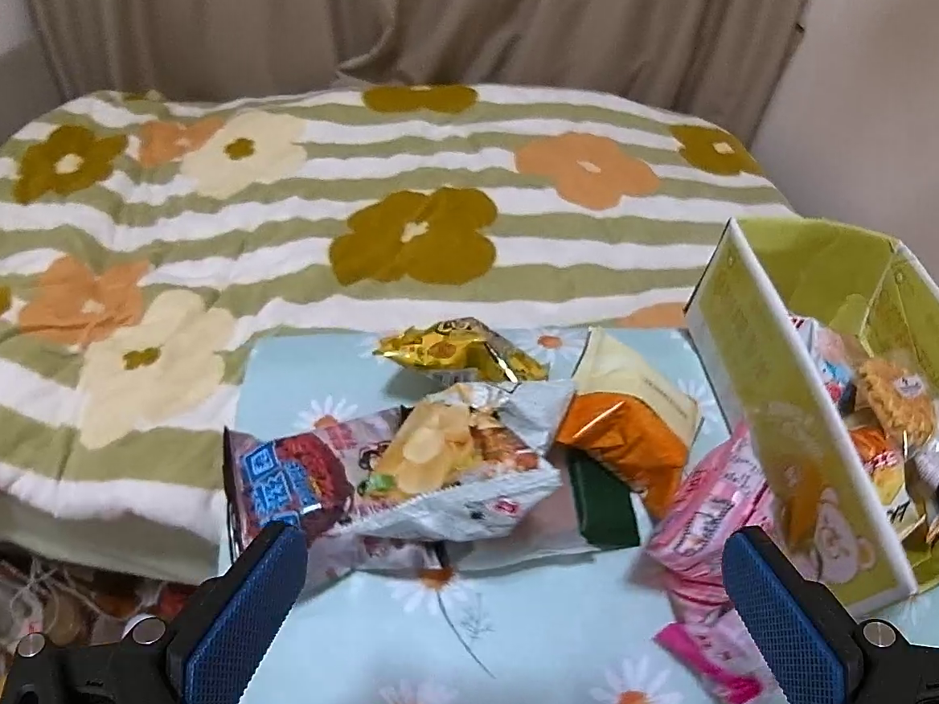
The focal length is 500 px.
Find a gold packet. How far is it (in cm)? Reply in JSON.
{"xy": [455, 348], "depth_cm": 33.7}
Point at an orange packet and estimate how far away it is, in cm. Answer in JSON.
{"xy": [620, 442], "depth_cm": 31.8}
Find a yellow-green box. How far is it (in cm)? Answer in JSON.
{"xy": [797, 409], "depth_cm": 29.7}
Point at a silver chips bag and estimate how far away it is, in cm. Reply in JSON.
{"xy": [435, 465], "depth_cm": 24.5}
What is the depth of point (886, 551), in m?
0.22
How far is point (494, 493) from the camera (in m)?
0.23
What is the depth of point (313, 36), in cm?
95.1
